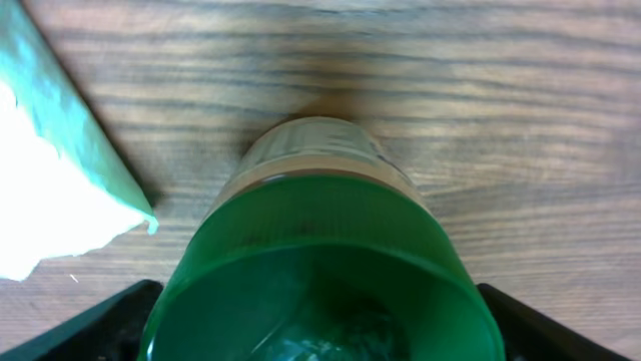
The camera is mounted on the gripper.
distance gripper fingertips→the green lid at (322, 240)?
46 mm

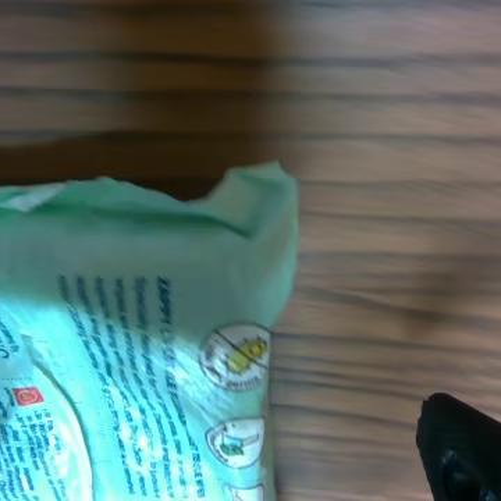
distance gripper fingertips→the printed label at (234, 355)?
22 mm

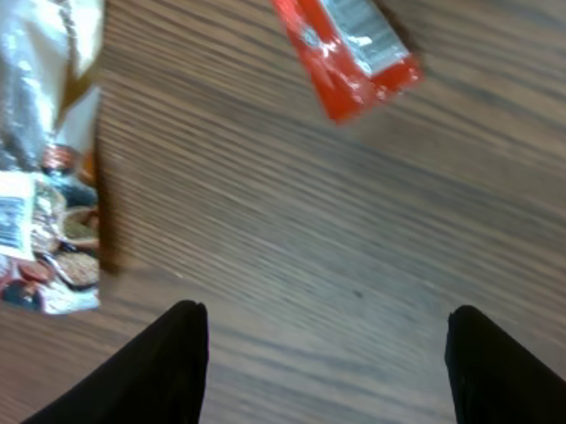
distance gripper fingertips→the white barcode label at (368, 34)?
106 mm

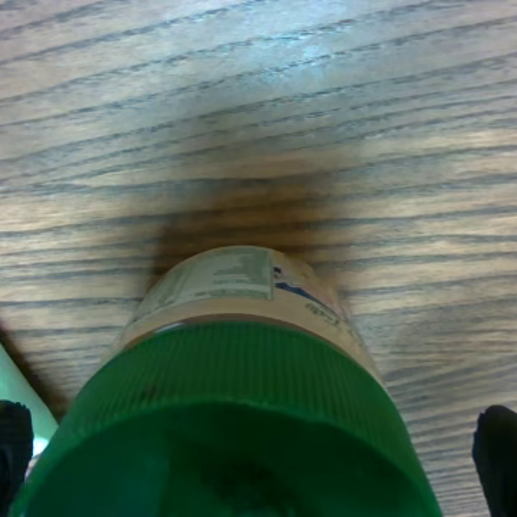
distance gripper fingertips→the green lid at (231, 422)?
42 mm

